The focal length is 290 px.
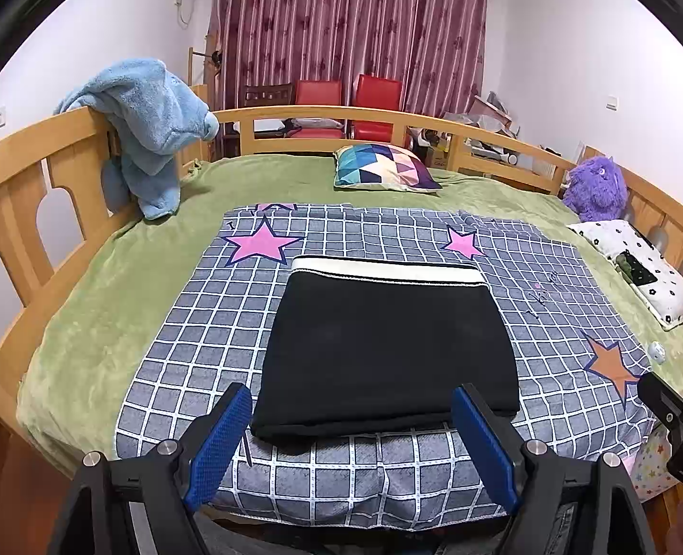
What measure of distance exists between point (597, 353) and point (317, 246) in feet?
2.070

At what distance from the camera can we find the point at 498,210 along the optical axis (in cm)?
96.4

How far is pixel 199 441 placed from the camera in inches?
2.83

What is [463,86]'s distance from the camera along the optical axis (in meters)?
2.113

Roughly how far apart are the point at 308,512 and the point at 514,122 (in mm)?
2759

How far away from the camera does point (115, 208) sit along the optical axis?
2.139ft

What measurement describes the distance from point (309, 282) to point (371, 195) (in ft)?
1.886

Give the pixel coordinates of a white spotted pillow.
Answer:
(643,268)

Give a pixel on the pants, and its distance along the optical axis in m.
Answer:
(384,349), 0.349 m

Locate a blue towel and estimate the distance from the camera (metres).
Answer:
(150,119), 0.536 metres

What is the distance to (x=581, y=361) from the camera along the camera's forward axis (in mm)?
387

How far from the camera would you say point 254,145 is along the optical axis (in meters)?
1.177

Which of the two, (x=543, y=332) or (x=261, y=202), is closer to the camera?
(x=543, y=332)

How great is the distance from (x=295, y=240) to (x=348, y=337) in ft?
1.118

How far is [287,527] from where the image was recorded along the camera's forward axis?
41.7 cm

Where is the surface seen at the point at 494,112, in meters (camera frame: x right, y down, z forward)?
(1.208, -1.389, 1.887)

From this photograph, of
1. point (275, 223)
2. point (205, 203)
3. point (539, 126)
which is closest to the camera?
point (275, 223)

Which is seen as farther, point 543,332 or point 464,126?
point 464,126

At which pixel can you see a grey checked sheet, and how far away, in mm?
[203, 321], 421 mm

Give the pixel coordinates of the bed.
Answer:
[17,215]

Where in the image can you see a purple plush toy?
[595, 186]

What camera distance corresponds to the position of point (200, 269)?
536mm

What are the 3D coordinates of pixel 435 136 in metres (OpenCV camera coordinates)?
(0.673, -1.057, 1.918)
